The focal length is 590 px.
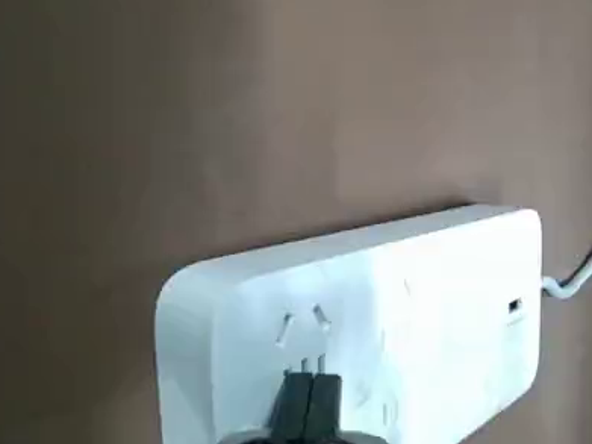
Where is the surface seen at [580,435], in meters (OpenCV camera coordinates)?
(0.208, 0.156, 0.412)

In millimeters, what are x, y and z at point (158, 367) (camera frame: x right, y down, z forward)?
(-36, 39, 161)

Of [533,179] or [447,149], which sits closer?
[447,149]

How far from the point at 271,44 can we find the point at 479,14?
5.18 inches

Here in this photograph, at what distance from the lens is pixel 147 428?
0.532 ft

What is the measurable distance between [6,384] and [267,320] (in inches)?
2.39

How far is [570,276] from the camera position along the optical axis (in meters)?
0.371

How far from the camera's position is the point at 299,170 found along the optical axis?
7.63 inches

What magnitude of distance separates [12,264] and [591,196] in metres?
0.369

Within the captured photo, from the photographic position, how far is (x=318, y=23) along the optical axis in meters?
0.194

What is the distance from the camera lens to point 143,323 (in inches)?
6.24

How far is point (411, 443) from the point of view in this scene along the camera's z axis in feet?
0.665

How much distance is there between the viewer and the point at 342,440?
0.112m

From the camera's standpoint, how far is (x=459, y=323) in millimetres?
219

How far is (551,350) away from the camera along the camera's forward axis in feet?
1.179

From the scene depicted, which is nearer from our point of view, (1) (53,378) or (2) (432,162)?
(1) (53,378)

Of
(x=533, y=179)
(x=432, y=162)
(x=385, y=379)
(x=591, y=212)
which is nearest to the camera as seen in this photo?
(x=385, y=379)

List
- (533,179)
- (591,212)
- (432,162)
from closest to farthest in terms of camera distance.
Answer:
(432,162), (533,179), (591,212)

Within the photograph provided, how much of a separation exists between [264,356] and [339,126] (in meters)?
0.089

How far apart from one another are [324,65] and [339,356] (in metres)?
0.096

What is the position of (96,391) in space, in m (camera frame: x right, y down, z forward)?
(-0.049, 0.042, 0.151)

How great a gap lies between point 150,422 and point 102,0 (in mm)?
109

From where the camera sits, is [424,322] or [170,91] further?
[424,322]
